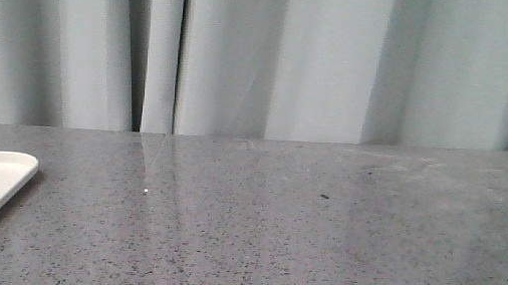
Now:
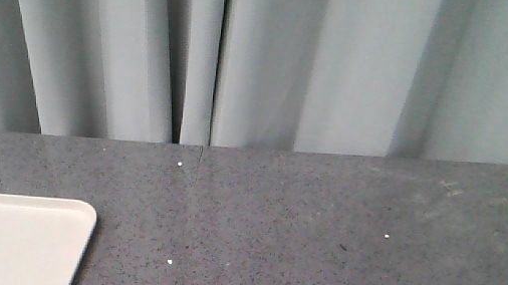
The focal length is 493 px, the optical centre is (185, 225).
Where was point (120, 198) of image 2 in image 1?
[69, 160]
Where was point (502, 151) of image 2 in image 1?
[478, 137]
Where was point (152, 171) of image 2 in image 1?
[107, 146]
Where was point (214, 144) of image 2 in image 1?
[177, 132]
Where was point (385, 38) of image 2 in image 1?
[348, 11]
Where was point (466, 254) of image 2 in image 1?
[462, 201]
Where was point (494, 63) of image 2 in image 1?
[459, 40]
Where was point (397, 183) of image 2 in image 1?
[374, 158]
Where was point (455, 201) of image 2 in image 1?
[439, 169]
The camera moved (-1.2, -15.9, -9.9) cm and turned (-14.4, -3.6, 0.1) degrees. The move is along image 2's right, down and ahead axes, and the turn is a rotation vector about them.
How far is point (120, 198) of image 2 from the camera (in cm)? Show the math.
Same point in image 1: (69, 160)
Lens distortion: small
Corrected for the turn = (69, 160) rotated by (14.4, 3.6, -0.1) degrees = (94, 29)
Shift in y = 29 - 198 = -169 px
Pixels from centre = 29 - 225 = -196 px
Depth = (focal length * move down - pixels from centre * move ahead) / shift = (493 * (-15.9) - (-196) * (-9.9)) / (-169) = (-7838.7 - 1940.4) / (-169) = -9779.1 / (-169) = 57.9 cm
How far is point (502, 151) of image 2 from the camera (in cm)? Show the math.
Same point in image 1: (478, 137)
Lens distortion: small
Corrected for the turn = (478, 137) rotated by (14.4, 3.6, -0.1) degrees = (549, -8)
Shift in y = -8 - 151 = -159 px
Pixels from centre = -8 - 225 = -233 px
Depth = (focal length * move down - pixels from centre * move ahead) / shift = (493 * (-15.9) - (-233) * (-9.9)) / (-159) = (-7838.7 - 2306.7) / (-159) = -10145.4 / (-159) = 63.8 cm
